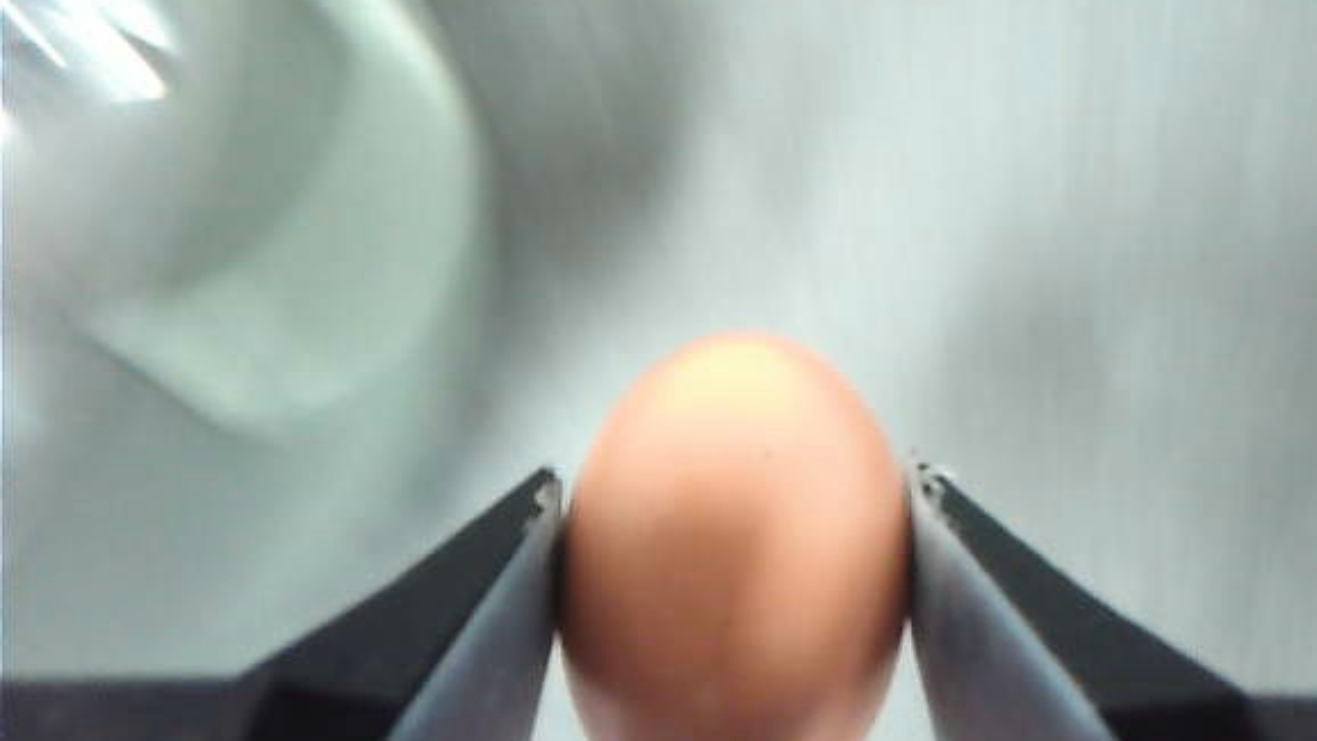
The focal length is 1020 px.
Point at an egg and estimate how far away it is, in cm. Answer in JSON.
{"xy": [737, 536], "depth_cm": 10.6}
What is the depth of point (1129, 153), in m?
0.265
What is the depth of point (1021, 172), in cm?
26.7
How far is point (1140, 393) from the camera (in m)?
0.250
